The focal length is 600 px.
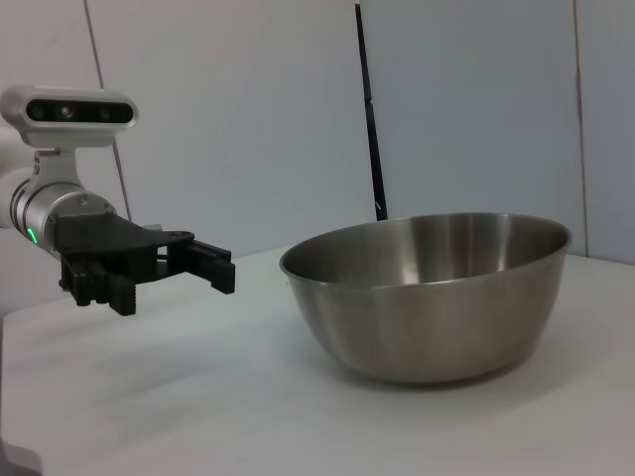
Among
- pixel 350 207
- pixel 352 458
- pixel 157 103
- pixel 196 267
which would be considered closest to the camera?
pixel 352 458

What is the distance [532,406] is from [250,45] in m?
0.737

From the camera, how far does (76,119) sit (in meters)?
0.451

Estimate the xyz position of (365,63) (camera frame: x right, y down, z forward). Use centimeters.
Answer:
(7.1, -30.4, 104.4)

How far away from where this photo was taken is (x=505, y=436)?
0.366 meters

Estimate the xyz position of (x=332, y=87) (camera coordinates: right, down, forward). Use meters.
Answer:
(0.015, -0.260, 1.029)

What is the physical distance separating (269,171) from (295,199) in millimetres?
70

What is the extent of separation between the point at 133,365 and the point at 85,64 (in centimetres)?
48.5

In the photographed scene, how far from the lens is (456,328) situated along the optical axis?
1.321ft

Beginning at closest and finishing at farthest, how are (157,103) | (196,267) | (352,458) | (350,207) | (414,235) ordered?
1. (352,458)
2. (196,267)
3. (414,235)
4. (157,103)
5. (350,207)

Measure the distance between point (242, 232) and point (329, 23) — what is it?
37.8 centimetres

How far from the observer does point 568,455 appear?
0.339 metres

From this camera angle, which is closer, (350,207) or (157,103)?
(157,103)

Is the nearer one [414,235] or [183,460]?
[183,460]

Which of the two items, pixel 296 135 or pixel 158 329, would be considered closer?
pixel 158 329

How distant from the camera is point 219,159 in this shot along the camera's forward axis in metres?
0.964

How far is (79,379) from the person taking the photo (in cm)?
55.8

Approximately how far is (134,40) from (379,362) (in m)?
0.661

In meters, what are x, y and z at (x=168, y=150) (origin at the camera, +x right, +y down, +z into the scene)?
(-0.240, -0.137, 0.926)

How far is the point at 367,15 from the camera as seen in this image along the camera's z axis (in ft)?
3.277

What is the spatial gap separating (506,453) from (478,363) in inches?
3.16

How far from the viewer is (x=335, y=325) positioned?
0.436 metres

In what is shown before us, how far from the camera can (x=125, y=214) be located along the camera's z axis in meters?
0.916
